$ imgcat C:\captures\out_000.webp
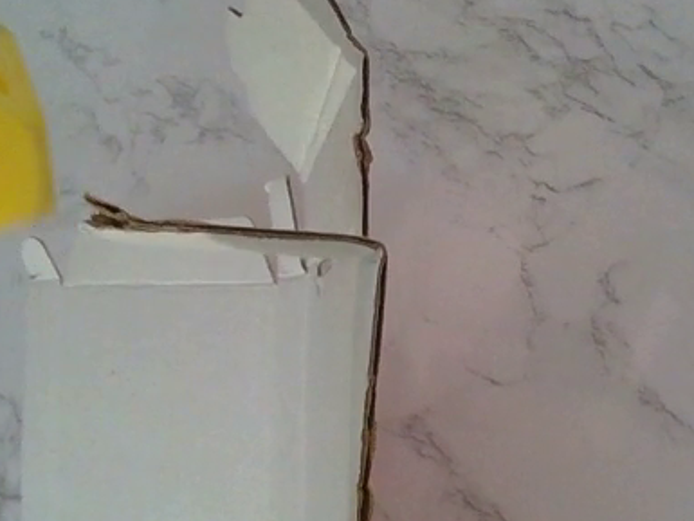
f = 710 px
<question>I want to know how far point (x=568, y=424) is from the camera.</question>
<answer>Along the camera's viewing axis, point (x=568, y=424) is 11.1 inches out.</answer>
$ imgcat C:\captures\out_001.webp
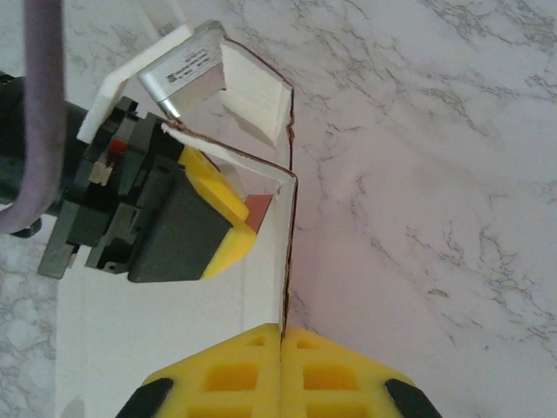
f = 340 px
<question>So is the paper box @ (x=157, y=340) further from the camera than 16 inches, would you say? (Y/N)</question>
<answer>N</answer>
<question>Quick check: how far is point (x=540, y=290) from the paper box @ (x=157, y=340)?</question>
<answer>distance from point (x=540, y=290) to the paper box @ (x=157, y=340) is roughly 11.6 inches</answer>
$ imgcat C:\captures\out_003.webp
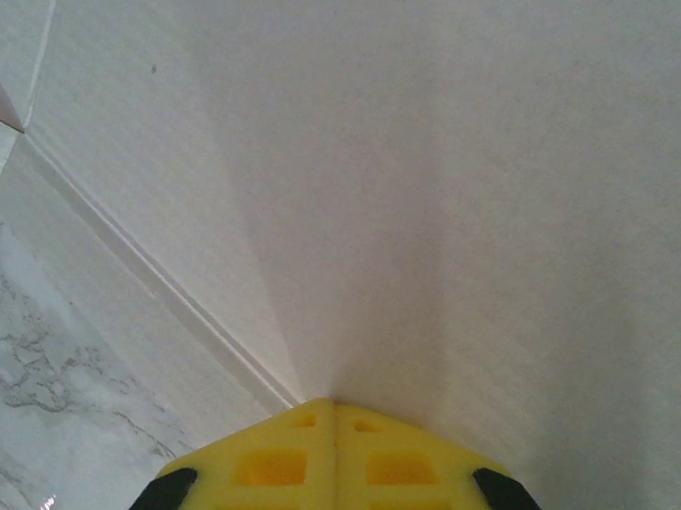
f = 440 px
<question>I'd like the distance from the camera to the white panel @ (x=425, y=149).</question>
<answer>In this image, the depth of the white panel @ (x=425, y=149) is roughly 3.0 inches.</answer>
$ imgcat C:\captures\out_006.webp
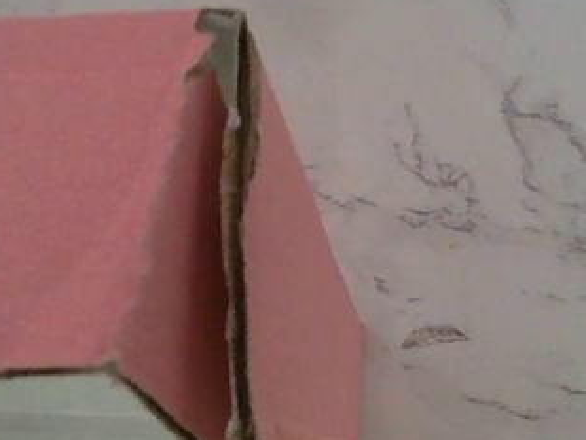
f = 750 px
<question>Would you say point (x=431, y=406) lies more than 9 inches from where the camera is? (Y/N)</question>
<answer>N</answer>
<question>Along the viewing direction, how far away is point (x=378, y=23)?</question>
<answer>The camera depth at point (x=378, y=23) is 7.5 inches.</answer>
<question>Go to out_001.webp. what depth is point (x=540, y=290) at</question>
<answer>The distance between the lens and point (x=540, y=290) is 9.7 inches.</answer>
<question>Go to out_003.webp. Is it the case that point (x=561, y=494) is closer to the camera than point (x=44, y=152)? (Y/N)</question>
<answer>Y</answer>
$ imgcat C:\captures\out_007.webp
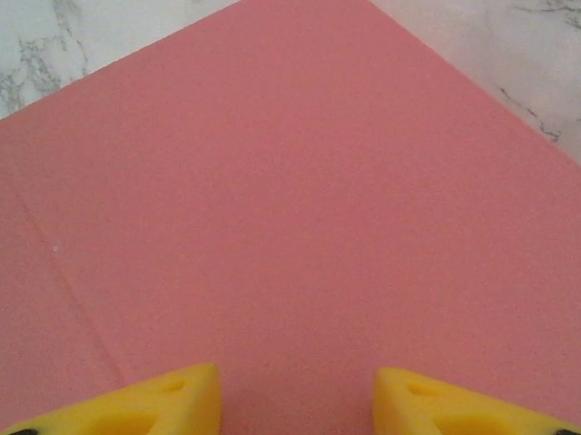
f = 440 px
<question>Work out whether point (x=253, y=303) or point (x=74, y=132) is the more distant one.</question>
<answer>Of point (x=253, y=303) and point (x=74, y=132), the one sitting further away is point (x=74, y=132).</answer>
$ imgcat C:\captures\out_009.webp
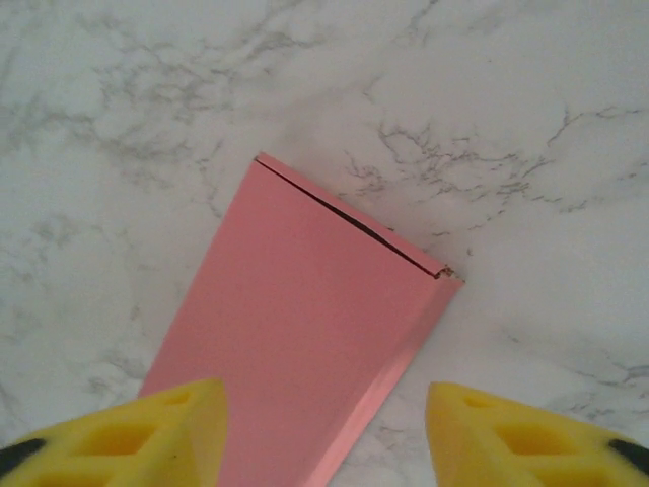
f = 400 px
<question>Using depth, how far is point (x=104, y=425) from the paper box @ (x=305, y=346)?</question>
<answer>A straight line from point (x=104, y=425) to the paper box @ (x=305, y=346) would be 5.8 inches long.</answer>
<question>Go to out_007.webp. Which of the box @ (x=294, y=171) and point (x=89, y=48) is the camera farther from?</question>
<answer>Of the box @ (x=294, y=171) and point (x=89, y=48), the more remote from the camera is point (x=89, y=48).</answer>
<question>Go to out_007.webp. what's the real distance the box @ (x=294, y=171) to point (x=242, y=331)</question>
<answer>The estimated distance from point (x=242, y=331) to the box @ (x=294, y=171) is 1.9 inches.</answer>
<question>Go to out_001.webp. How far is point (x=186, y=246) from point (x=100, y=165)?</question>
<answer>From point (x=186, y=246) to point (x=100, y=165) it is 2.2 inches.</answer>
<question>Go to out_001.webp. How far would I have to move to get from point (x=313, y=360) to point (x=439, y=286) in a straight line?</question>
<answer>Point (x=313, y=360) and point (x=439, y=286) are 8.7 inches apart.</answer>
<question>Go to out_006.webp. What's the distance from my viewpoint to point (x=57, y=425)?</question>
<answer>By my estimate, point (x=57, y=425) is 7.0 inches from the camera.</answer>
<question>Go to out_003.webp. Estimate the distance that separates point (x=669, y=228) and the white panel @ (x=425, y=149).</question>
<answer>A straight line from point (x=669, y=228) to the white panel @ (x=425, y=149) would be 1.5 inches long.</answer>
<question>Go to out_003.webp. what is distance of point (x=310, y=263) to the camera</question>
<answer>By my estimate, point (x=310, y=263) is 3.5 inches from the camera.</answer>
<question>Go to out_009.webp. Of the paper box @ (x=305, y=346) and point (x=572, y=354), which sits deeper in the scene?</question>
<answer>Of the paper box @ (x=305, y=346) and point (x=572, y=354), the one with the larger depth is the paper box @ (x=305, y=346).</answer>
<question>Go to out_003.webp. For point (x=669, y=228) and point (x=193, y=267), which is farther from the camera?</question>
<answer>Out of point (x=669, y=228) and point (x=193, y=267), the one further from the camera is point (x=193, y=267).</answer>
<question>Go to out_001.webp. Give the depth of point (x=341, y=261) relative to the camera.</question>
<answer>The camera is separated from point (x=341, y=261) by 10.8 inches.</answer>
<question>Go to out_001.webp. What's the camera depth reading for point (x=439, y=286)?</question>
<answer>From the lens, point (x=439, y=286) is about 10.2 inches away.</answer>
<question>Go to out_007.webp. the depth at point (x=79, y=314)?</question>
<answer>Point (x=79, y=314) lies at roughly 4.3 inches from the camera.</answer>
